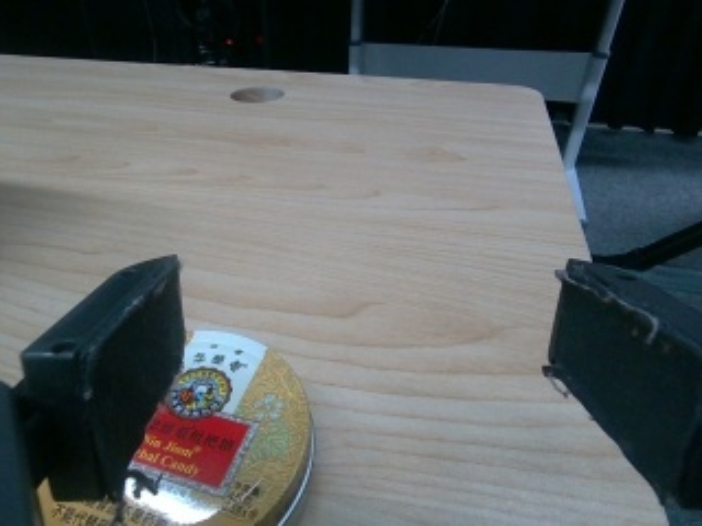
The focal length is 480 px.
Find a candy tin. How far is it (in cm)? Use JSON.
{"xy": [218, 474], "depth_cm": 11.1}
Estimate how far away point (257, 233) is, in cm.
24.0
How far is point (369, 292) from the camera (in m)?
0.201
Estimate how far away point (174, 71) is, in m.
0.493
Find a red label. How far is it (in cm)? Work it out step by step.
Position in the image: (189, 448)
Edge pixels: (180, 477), (199, 419)
Size in the image = √((199 - 180)² + (477 - 419)²) = 61 px
True size ≈ 1.5 cm
Distance from the camera = focal length · true size / size in the image = 480 · 1.5 / 61 = 11.8 cm
